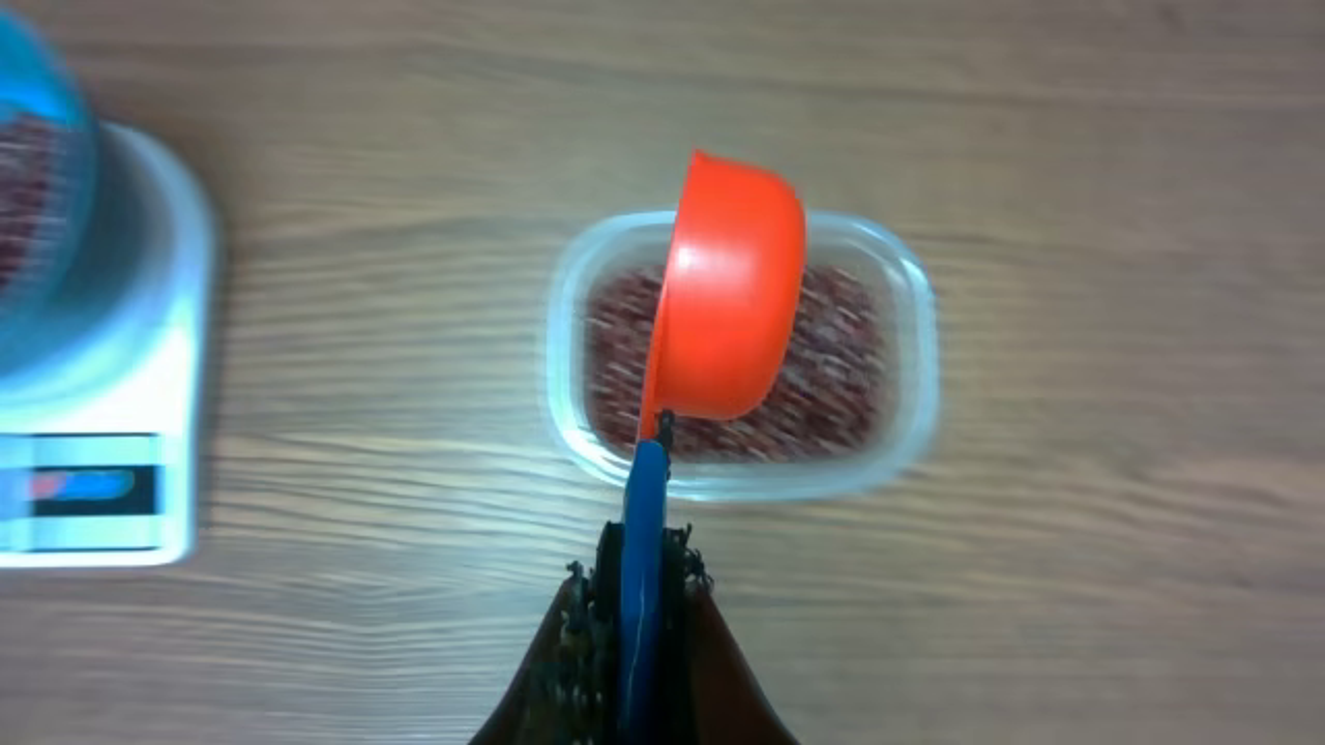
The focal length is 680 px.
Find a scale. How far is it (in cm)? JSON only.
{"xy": [104, 383], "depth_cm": 31.4}
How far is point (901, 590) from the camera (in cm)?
33.5
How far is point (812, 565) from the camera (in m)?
0.336
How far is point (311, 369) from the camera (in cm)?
34.3
